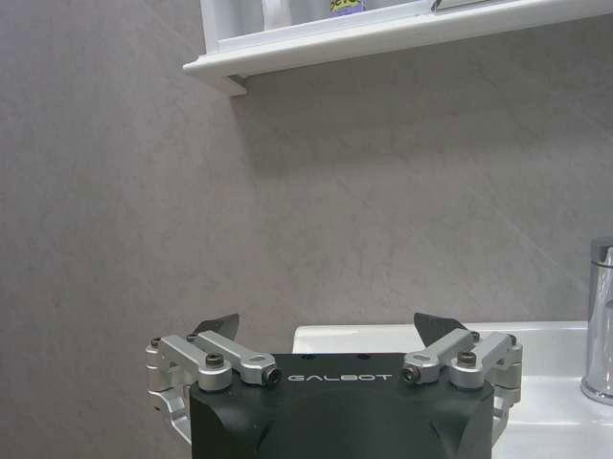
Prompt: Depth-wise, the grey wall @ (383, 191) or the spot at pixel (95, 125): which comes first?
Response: grey wall @ (383, 191)

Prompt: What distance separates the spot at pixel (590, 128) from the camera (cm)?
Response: 47.9

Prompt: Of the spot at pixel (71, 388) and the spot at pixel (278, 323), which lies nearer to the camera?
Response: spot at pixel (278, 323)

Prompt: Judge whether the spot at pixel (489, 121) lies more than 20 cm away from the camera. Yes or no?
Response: yes

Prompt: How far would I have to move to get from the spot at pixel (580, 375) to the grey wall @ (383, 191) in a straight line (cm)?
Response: 35.4

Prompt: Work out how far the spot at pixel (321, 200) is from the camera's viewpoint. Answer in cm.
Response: 56.9

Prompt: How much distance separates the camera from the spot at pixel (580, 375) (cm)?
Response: 48.6

